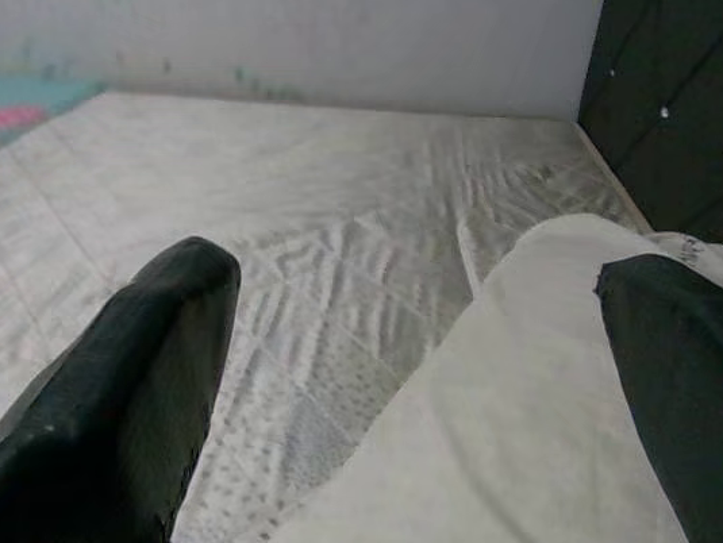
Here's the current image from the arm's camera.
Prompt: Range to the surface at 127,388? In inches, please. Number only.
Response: 2.4

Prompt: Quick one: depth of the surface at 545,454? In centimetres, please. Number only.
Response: 34.8

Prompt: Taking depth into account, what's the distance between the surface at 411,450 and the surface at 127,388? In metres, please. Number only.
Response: 0.343

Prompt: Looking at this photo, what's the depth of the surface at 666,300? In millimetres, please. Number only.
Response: 80

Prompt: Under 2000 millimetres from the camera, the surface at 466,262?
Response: Yes

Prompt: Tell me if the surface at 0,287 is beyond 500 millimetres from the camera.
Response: Yes

